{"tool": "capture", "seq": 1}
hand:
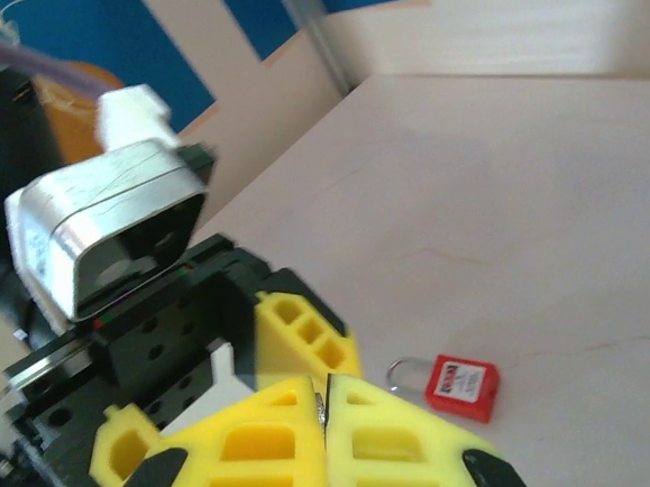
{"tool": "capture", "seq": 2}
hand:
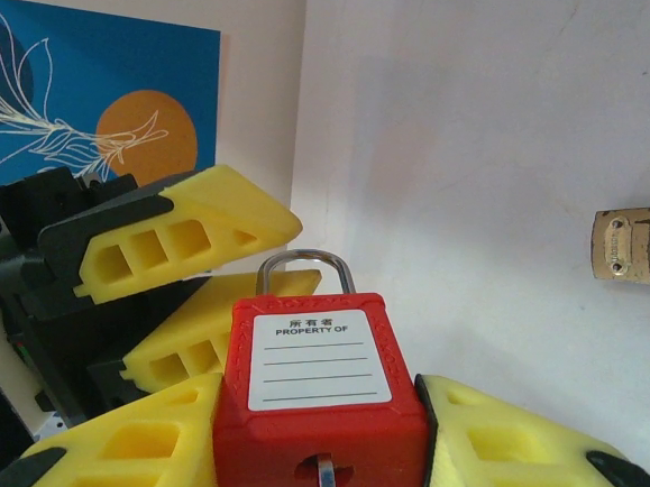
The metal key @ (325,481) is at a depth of 0.074 m.
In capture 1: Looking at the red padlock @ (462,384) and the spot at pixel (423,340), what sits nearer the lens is the red padlock @ (462,384).
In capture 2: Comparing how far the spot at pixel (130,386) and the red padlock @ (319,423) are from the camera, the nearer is the red padlock @ (319,423).
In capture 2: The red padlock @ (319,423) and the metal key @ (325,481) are 0.009 m apart.
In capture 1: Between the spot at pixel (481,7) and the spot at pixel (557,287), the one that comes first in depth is the spot at pixel (557,287).
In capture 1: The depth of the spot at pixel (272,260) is 0.579 m.
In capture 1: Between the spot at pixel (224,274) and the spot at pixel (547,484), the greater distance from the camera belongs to the spot at pixel (547,484).
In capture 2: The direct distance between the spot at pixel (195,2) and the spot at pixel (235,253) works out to 0.716 m.
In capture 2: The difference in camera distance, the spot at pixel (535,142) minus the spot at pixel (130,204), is 0.117 m.
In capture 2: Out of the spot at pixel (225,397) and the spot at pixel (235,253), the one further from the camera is the spot at pixel (235,253).
